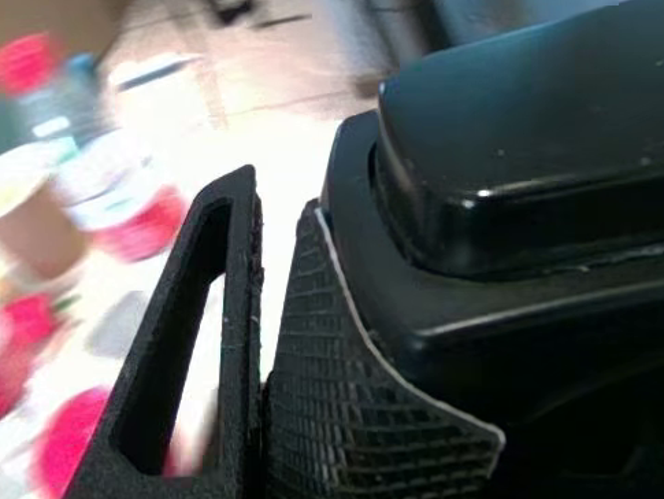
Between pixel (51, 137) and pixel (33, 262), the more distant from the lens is pixel (33, 262).
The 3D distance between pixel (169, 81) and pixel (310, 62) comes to 0.495 m.
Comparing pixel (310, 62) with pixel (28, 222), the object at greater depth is pixel (310, 62).
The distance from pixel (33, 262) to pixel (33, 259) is 0.004 m.
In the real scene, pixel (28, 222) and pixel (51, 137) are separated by 0.120 m, point to point.
